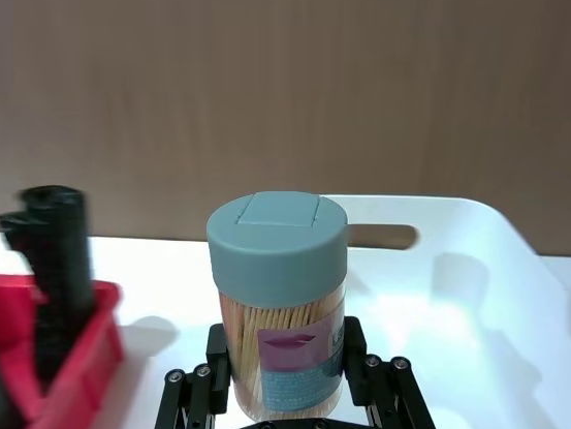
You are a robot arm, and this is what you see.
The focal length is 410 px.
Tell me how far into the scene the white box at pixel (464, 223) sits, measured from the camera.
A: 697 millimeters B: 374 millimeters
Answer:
B
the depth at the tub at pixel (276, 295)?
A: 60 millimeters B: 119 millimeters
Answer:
B
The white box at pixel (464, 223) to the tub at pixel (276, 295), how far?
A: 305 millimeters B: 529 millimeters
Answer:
A
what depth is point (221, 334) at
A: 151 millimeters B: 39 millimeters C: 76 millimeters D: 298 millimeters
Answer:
A
